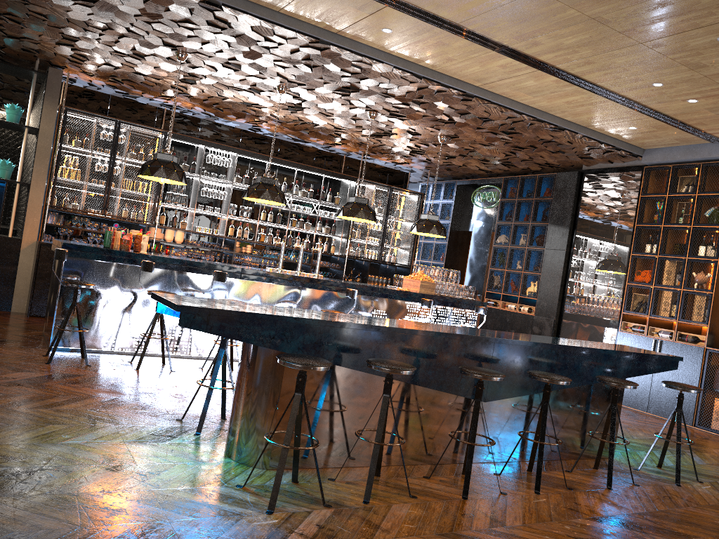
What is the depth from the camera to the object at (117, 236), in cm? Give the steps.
Edges: (118, 224), (116, 250)
Real span across the view ≈ 30.5 cm
Span in pixels = sqrt((118 - 116)^2 + (250 - 224)^2) = 26 px
Focal length ≈ 620 px
Depth = focal length * real span / span in pixels = 620 * 30.5 / 26 = 727.3 cm
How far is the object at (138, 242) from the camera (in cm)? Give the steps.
Edges: (138, 231), (137, 252)
Real span across the view ≈ 25.8 cm
Span in pixels = sqrt((138 - 137)^2 + (252 - 231)^2) = 21 px
Depth = focal length * real span / span in pixels = 620 * 25.8 / 21 = 761.7 cm
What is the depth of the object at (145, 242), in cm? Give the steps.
Edges: (146, 233), (143, 253)
Real span across the view ≈ 23.3 cm
Span in pixels = sqrt((146 - 143)^2 + (253 - 233)^2) = 20 px
Depth = focal length * real span / span in pixels = 620 * 23.3 / 20 = 722.3 cm
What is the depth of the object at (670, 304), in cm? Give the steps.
Edges: (670, 291), (666, 317)
Real span across the view ≈ 36.8 cm
Span in pixels = sqrt((670 - 666)^2 + (317 - 291)^2) = 26 px
Depth = focal length * real span / span in pixels = 620 * 36.8 / 26 = 877.5 cm
